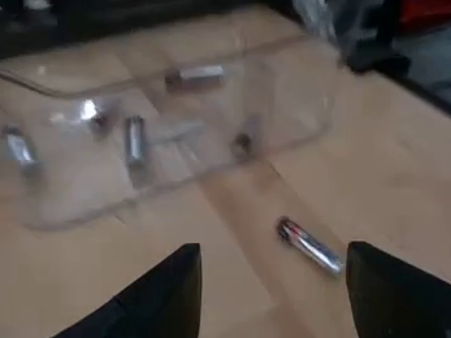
Input: How far does the arm still need to advance before the fingertips are even with the battery located at (294, 233)?
[1] 6.4 cm [2] 3.7 cm [3] 18.9 cm [4] 11.0 cm
Output: [4]
Input: Gripper aimed at the battery located at (294, 233), within 4 cm?
[1] Yes [2] No
Output: [2]
